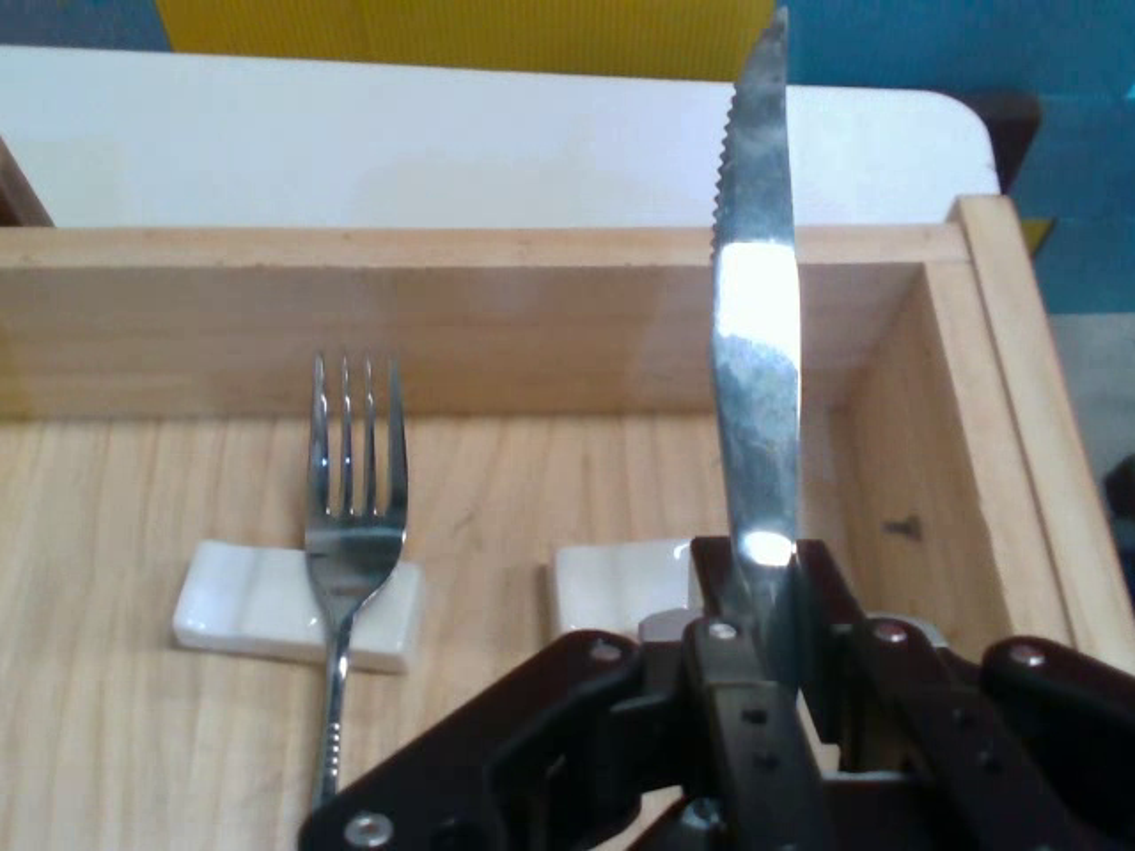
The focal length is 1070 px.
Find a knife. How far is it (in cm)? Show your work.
Pixel: (754, 238)
Edge pixels: (712, 346), (800, 346)
Size in the image = 800 - 712 = 88 px
True size ~ 1.5 cm
Depth = focal length * true size / size in the image = 1070 * 1.5 / 88 = 18.2 cm
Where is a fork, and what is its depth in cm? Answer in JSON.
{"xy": [352, 545], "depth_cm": 34.3}
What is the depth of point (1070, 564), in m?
0.28
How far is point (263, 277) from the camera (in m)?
0.33
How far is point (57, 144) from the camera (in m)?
0.49
